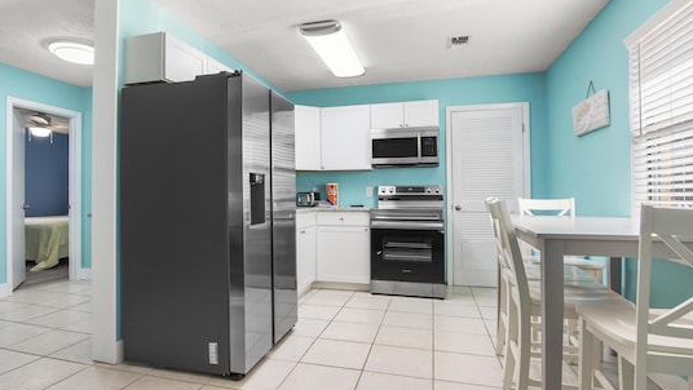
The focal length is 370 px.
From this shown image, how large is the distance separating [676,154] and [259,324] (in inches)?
103

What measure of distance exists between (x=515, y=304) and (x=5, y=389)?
2.78 m

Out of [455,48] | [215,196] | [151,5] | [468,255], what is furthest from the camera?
[468,255]

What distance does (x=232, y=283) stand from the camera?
6.79 ft

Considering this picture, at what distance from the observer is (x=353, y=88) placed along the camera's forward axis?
4.86 meters

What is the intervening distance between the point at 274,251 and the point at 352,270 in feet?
5.88

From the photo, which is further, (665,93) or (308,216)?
(308,216)

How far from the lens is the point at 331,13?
2.89m

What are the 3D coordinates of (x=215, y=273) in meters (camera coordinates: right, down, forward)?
(-0.76, 0.45, 2.08)

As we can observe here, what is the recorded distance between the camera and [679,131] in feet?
6.98

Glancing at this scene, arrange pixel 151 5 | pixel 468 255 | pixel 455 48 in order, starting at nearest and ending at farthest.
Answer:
pixel 151 5, pixel 455 48, pixel 468 255

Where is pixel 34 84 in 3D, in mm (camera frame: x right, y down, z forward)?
(-3654, -1291, 4076)

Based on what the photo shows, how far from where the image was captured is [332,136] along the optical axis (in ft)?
15.0

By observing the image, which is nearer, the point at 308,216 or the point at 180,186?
the point at 180,186

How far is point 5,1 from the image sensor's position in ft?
8.37

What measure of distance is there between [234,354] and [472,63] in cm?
369

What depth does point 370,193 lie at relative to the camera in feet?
15.6

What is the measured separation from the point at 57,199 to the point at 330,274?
6346 millimetres

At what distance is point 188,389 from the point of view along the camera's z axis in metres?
1.99

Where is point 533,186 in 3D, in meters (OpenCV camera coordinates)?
(2.15, -0.10, 4.38)

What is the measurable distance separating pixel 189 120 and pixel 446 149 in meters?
3.22

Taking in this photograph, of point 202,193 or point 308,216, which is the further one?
point 308,216

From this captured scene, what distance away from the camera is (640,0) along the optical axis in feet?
7.87
